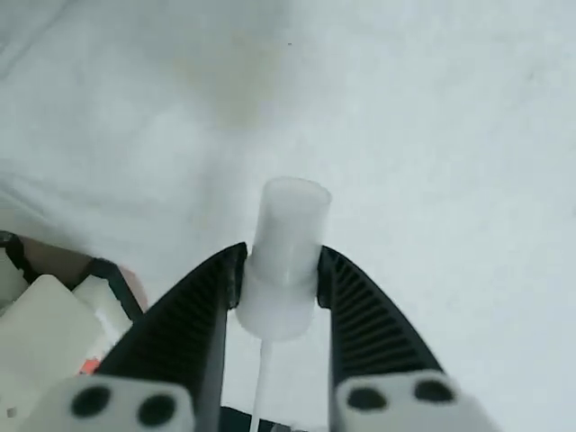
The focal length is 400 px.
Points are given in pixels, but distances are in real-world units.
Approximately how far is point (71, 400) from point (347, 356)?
54mm

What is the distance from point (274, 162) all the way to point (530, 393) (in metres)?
0.20

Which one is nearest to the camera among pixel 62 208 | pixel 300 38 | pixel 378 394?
pixel 378 394

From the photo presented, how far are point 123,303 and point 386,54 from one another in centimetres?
18.3

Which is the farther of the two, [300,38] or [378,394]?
[300,38]

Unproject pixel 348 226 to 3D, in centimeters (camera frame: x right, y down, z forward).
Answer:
(2.4, 0.5, 19.2)

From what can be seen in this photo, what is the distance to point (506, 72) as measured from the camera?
0.491 ft

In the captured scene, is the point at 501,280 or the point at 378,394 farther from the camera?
the point at 501,280

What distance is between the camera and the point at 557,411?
0.793 feet

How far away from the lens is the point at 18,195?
0.672ft

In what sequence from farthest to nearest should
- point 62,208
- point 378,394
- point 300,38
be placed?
point 62,208
point 300,38
point 378,394

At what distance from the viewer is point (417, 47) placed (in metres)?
0.15

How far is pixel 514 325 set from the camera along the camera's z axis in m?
0.21

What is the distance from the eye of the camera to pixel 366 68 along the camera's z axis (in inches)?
6.10

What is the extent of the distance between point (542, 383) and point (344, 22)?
8.69 inches

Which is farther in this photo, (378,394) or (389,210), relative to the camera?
(389,210)

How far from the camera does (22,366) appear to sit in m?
0.17

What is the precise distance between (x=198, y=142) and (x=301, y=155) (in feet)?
0.15

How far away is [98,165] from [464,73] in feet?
0.53

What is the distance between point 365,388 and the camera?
0.08 metres

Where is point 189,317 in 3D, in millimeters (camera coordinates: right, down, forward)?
(-27, 25, 101)

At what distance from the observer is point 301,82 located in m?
0.16

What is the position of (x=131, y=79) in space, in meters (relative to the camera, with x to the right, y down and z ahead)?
(-0.069, -0.057, 0.169)
